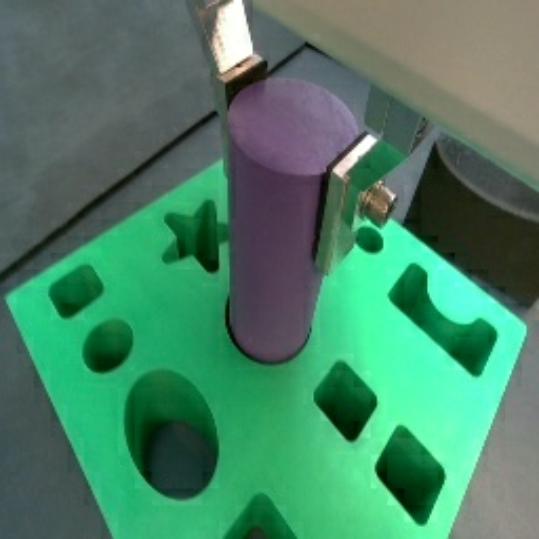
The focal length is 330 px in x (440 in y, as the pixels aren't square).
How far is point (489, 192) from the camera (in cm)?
34.1
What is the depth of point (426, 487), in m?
0.173
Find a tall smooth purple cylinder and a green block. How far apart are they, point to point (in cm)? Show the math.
Tall smooth purple cylinder: pixel (285, 133), depth ≈ 12.0 cm
Green block: pixel (380, 430), depth ≈ 16.8 cm
Offset across the image ≈ 11.1 cm
Depth offset = 16.8 - 12.0 = 4.8 cm
Distance = sqrt(offset across the image^2 + depth offset^2) = sqrt(11.1^2 + 4.8^2) = 12.1 cm
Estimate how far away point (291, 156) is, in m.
0.114
